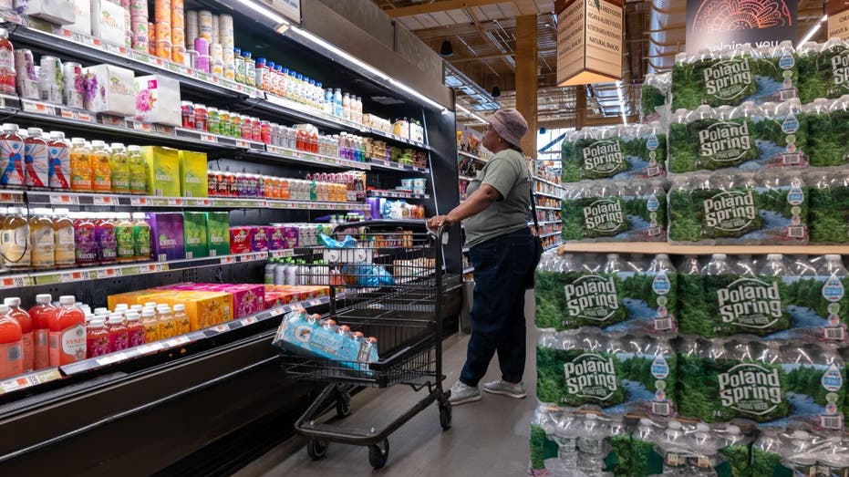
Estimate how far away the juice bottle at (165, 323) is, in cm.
248.6
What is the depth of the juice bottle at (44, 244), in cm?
213.7
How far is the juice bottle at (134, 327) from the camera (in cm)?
235.2
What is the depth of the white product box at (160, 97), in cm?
261.5
